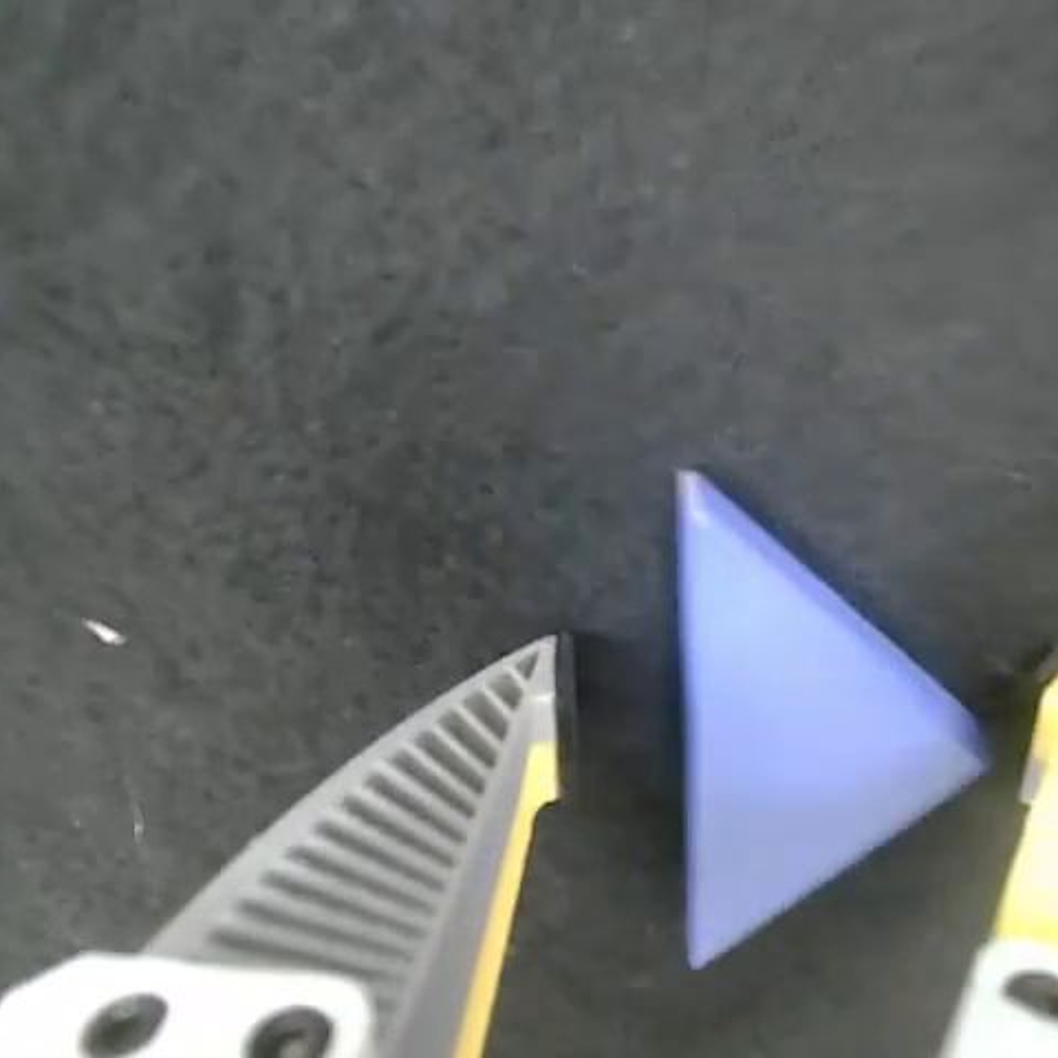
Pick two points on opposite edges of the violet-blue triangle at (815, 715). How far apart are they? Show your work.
Actual size ≈ 3.3 cm
Edge pixels: (682, 719), (969, 712)
Size in pixels = √((969 − 682)² + (719 − 712)²) = 287 px
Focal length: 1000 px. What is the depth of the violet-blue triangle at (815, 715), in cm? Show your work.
Depth = focal length × actual size ÷ size in pixels = 1000 × 3.3 ÷ 287 = 11.5 cm
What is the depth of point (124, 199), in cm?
9.2
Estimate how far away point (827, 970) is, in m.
0.137
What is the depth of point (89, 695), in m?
0.116
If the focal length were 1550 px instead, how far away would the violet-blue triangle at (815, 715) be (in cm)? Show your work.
Depth = focal length × actual size ÷ size in pixels = 1550 × 3.3 ÷ 287 = 17.8 cm
